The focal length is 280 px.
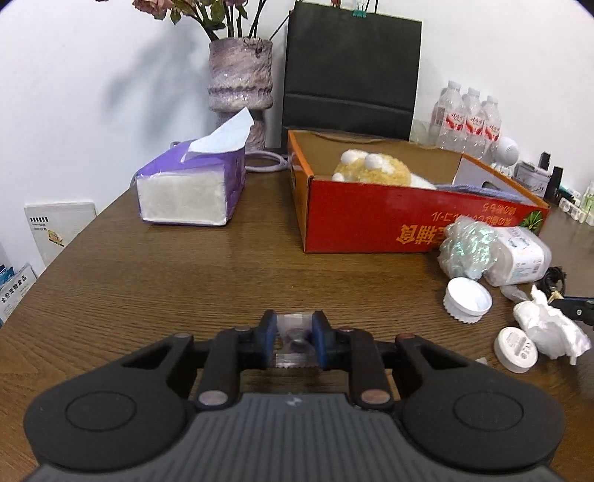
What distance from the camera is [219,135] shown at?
28.3 centimetres

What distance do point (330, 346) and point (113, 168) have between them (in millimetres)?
794

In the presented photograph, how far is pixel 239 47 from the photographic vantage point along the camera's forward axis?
392 millimetres

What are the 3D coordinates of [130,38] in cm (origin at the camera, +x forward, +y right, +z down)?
(44.3, -40.9, -52.2)

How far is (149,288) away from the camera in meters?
0.198

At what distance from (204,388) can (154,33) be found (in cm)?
74.1

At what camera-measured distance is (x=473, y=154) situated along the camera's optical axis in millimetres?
568

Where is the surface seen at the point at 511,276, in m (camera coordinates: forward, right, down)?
(0.203, 0.205, 0.026)

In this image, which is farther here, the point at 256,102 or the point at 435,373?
the point at 256,102

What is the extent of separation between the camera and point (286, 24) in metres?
0.450

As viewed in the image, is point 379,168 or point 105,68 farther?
point 105,68

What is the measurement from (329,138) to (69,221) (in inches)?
34.69

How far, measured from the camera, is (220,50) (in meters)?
0.398

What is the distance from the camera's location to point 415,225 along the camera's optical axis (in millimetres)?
238

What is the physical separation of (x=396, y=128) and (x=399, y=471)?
55.5 centimetres

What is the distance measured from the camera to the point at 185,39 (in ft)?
1.535

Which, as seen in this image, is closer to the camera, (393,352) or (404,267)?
(393,352)
